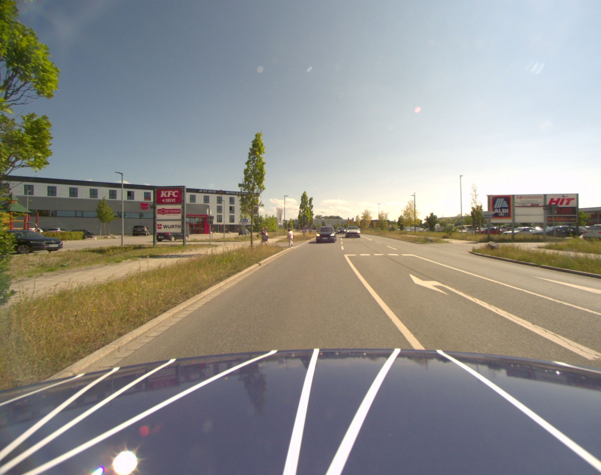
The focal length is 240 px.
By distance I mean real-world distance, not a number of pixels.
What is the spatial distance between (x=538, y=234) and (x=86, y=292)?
36464 mm

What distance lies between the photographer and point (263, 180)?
1402 cm

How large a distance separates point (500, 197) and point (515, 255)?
1482 centimetres

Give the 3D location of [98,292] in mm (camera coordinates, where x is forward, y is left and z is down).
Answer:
(6278, 4896, 1320)

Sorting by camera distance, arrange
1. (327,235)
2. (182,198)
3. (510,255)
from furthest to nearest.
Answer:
1. (327,235)
2. (182,198)
3. (510,255)

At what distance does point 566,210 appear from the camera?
2108cm

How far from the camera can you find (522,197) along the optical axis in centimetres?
2175

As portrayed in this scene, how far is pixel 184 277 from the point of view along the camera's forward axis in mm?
7330

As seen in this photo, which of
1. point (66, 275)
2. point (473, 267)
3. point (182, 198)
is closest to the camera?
point (66, 275)

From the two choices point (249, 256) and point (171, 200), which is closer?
point (249, 256)

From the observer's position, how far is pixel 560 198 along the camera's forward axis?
834 inches

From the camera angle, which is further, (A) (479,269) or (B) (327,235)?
(B) (327,235)

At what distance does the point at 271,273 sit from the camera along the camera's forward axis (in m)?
9.02

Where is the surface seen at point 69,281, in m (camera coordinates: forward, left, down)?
(7.77, 6.90, 1.31)

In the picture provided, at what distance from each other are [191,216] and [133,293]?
55.2 metres

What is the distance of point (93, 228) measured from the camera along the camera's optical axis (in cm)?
4706

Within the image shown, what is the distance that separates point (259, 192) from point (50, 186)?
273 feet

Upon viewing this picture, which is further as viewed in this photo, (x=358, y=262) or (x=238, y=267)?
(x=358, y=262)

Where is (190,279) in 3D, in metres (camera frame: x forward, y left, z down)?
(7.46, 3.24, 1.24)

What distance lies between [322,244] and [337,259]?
10569mm

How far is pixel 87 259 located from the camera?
15377 mm

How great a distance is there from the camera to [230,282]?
288 inches

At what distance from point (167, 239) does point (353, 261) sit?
23.7m
